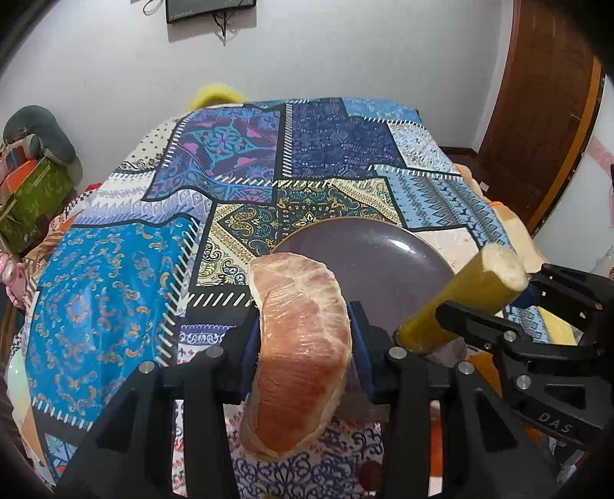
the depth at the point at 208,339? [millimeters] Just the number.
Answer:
171
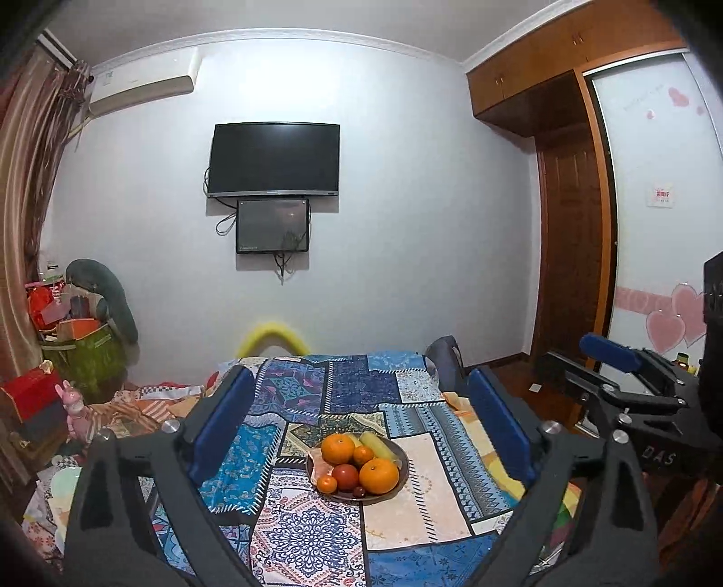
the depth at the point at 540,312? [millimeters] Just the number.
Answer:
1986
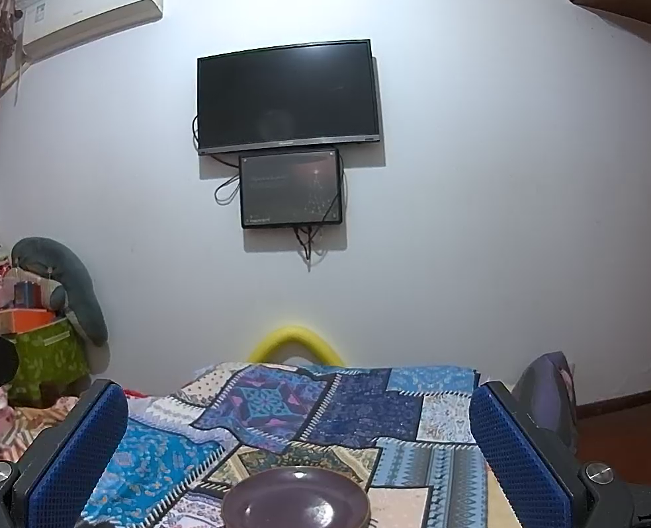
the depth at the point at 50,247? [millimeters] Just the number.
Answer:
1542
